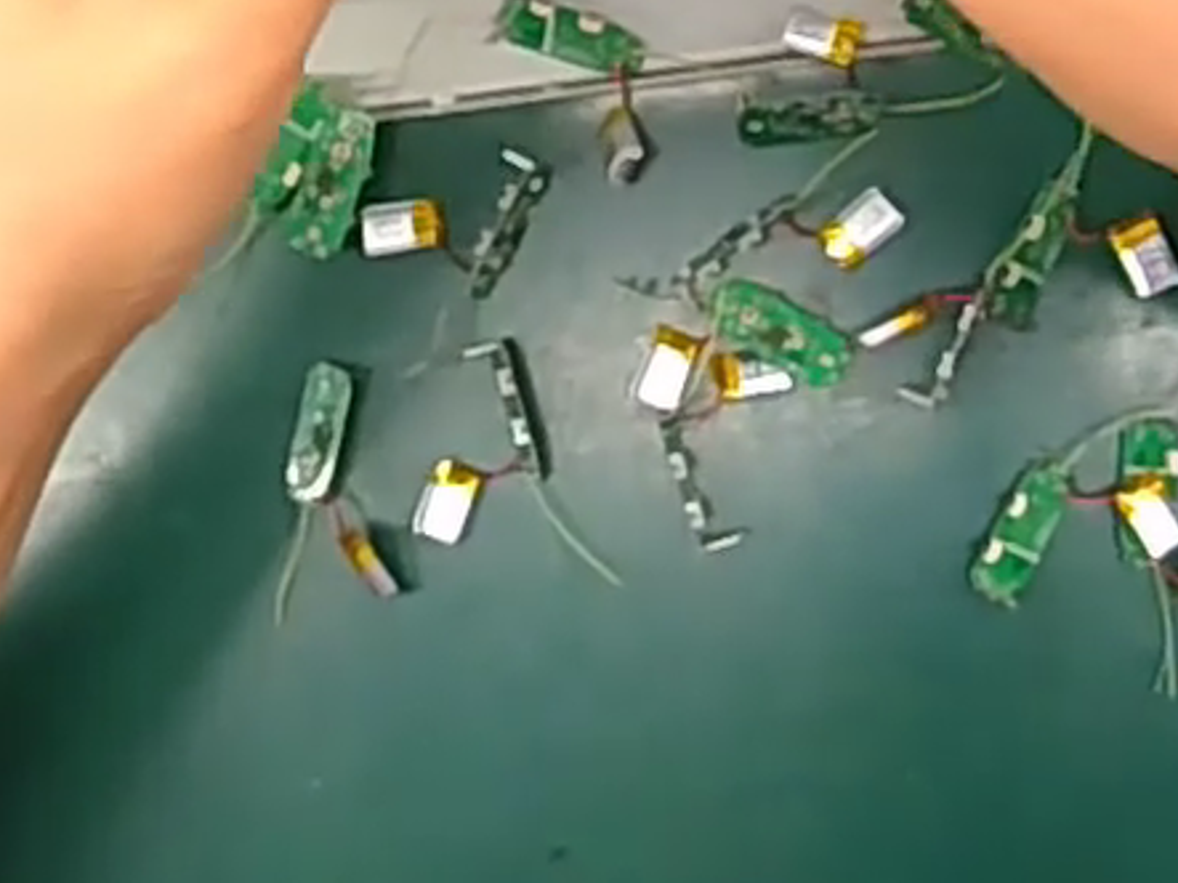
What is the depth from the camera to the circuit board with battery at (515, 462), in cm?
35.8
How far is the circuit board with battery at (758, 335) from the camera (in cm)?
35.4
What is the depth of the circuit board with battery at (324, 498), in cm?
36.0
